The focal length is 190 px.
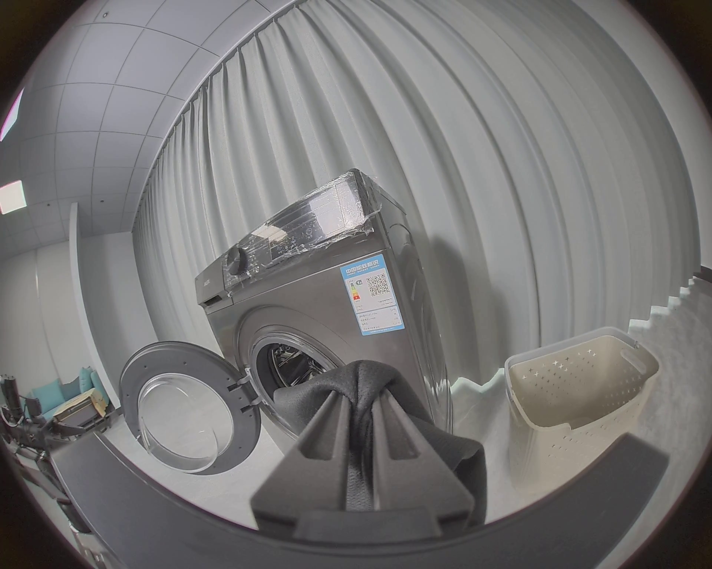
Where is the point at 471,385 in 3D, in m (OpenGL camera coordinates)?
(0.562, -0.494, -0.789)

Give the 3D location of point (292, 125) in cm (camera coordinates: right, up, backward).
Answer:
(-35.8, 88.7, -85.4)

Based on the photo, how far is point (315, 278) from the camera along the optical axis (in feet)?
1.011

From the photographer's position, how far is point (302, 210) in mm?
292

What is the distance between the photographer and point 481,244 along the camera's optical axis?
2.334 feet

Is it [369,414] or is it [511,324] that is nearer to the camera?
[369,414]

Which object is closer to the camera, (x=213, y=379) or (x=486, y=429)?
(x=213, y=379)

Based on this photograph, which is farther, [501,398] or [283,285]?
[501,398]

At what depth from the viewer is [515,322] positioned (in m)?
0.685

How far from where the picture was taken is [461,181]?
0.678m

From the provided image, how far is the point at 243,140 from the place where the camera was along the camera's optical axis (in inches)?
37.67

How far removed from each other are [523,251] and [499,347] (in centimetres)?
44.8

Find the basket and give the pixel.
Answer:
[578,400]

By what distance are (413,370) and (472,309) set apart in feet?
1.887

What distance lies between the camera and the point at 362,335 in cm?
29.8

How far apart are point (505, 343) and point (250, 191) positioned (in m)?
1.594

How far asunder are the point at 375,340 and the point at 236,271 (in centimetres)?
31.1

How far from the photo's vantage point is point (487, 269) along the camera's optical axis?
72.0 centimetres
